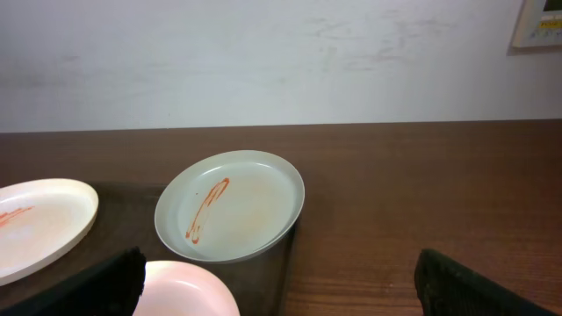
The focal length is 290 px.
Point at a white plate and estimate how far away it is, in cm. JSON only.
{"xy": [229, 206], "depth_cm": 38.4}
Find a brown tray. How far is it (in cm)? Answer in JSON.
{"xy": [255, 276], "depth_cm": 28.9}
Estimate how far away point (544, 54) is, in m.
0.493
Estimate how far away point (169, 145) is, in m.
0.586
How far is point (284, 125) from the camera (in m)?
0.624
